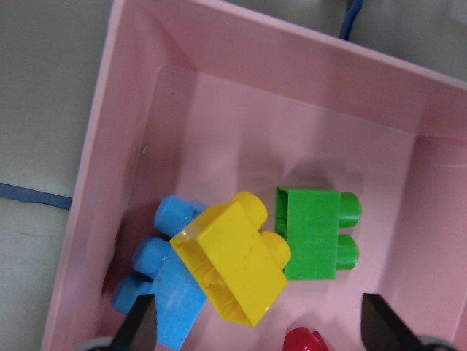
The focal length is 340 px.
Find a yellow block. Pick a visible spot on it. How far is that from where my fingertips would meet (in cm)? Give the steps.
Where the fingertips would meet: at (261, 298), depth ≈ 16.0 cm
Yellow block: at (236, 263), depth ≈ 17.9 cm
Ahead = object depth - fingertip depth = 17.9 - 16.0 = 1.9 cm
Right of the fingertips ≈ -1.2 cm
Down from the fingertips ≈ -1.2 cm
Total distance = sqrt(ahead^2 + right^2 + down^2) = sqrt(1.9^2 + (-1.2)^2 + (-1.2)^2) = 2.5 cm
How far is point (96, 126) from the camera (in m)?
0.14
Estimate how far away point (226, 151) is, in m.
0.26
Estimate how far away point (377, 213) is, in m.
0.28
